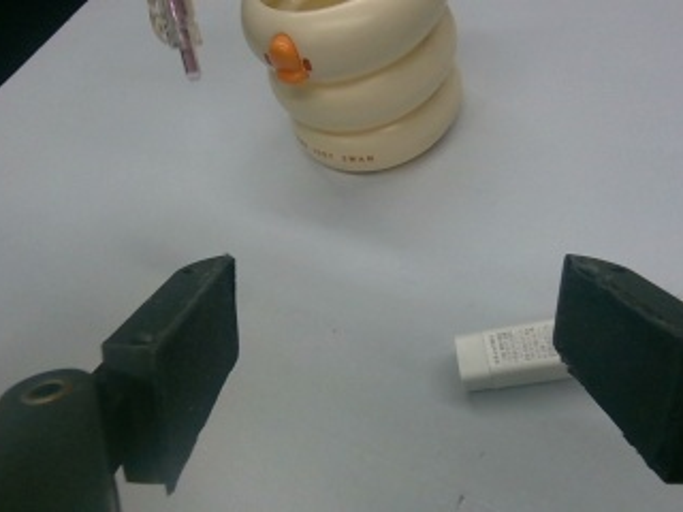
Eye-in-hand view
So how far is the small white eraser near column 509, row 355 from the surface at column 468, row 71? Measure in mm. 193 millimetres.
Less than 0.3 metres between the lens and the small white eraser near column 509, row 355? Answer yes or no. Yes.
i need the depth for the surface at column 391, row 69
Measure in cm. 21 centimetres.
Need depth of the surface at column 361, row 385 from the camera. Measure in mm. 208 millimetres.
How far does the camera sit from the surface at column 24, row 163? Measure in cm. 38 centimetres.
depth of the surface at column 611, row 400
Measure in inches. 3 inches.
